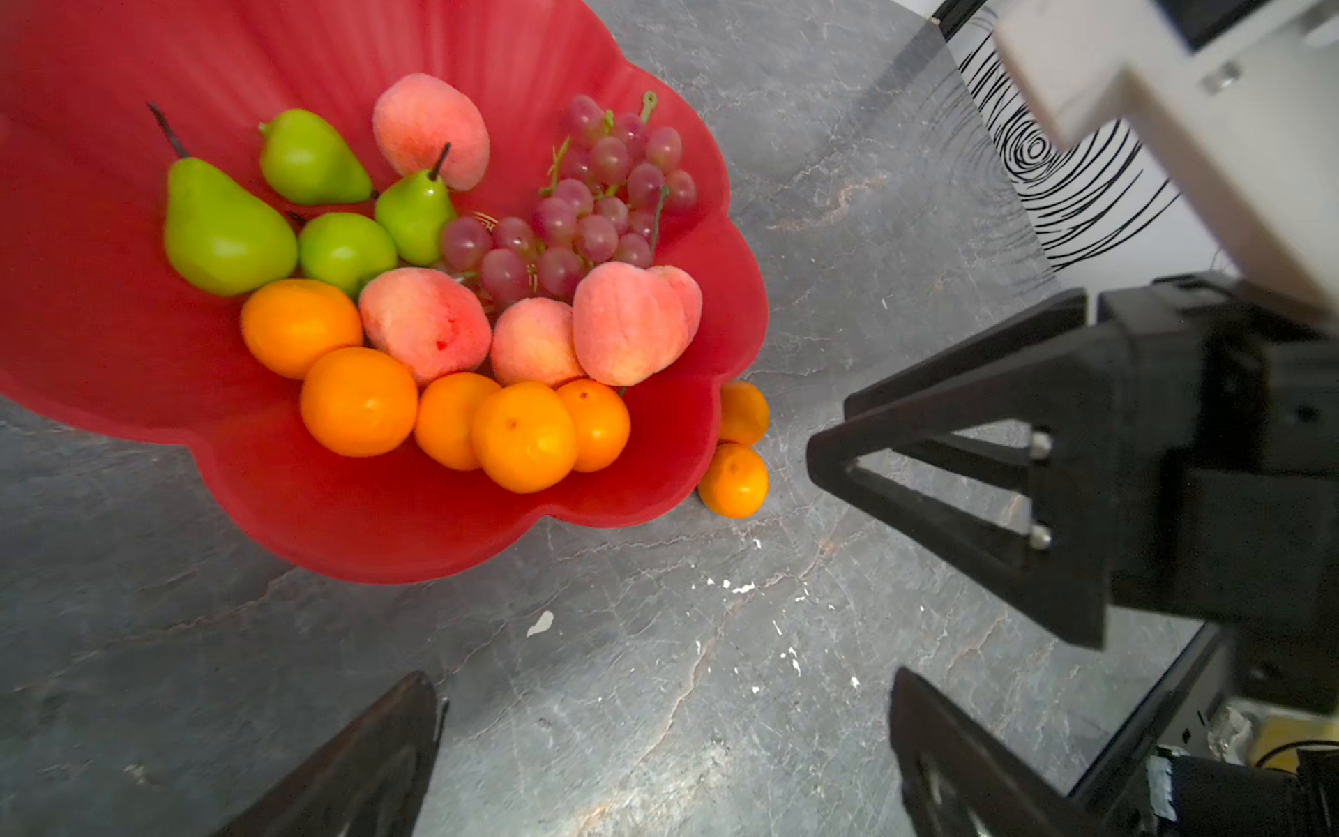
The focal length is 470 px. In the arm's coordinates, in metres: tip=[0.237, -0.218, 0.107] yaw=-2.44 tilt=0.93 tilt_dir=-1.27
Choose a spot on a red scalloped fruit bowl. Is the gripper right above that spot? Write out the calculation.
Red scalloped fruit bowl: at (123, 353)
Going straight down, the gripper lands at: (537, 660)
Offset right in the picture ~ -0.124 m
Offset up in the picture ~ 0.076 m
Picture right, in the arm's axes = (cos(yaw), sin(yaw)) = (cos(-2.44), sin(-2.44)) = (-0.764, -0.645)
Picture up, in the arm's axes = (-sin(yaw), cos(yaw)) = (0.645, -0.764)
Move = offset right * picture right + offset up * picture up = -0.124 * (-0.764, -0.645) + 0.076 * (0.645, -0.764) = (0.144, 0.022) m
Goal = tip + move = (0.237, -0.218) + (0.144, 0.022) = (0.381, -0.196) m
Length of the move = sqrt(0.144**2 + 0.022**2) = 0.146 m
Lined up (within 0.02 m)? 0.146 >= 0.02, so no
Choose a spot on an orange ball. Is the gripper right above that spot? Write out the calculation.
Orange ball: at (602, 420)
Going straight down, the gripper lands at: (537, 660)
Offset right in the picture ~ 0.005 m
Offset up in the picture ~ 0.077 m
Picture right, in the arm's axes = (cos(yaw), sin(yaw)) = (cos(-2.44), sin(-2.44)) = (-0.764, -0.645)
Picture up, in the arm's axes = (-sin(yaw), cos(yaw)) = (0.645, -0.764)
Move = offset right * picture right + offset up * picture up = 0.005 * (-0.764, -0.645) + 0.077 * (0.645, -0.764) = (0.046, -0.062) m
Goal = tip + move = (0.237, -0.218) + (0.046, -0.062) = (0.283, -0.280) m
Length of the move = sqrt(0.046**2 + (-0.062)**2) = 0.077 m
Lined up (within 0.02 m)? 0.077 >= 0.02, so no
